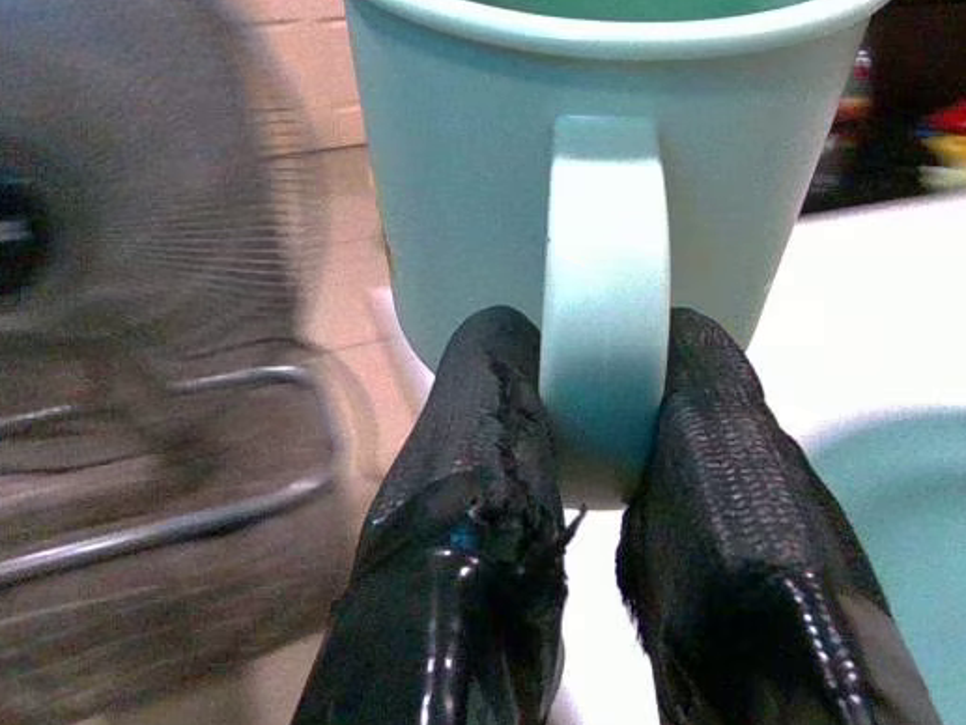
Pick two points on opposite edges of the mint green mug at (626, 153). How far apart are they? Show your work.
Actual size ≈ 7.4 cm
Edges: (352, 35), (791, 225)
Apparent size = √((791 − 352)² + (225 − 35)²) = 478 px
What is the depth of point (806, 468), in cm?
6.6
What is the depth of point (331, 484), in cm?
70.4
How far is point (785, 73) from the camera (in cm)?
9.2
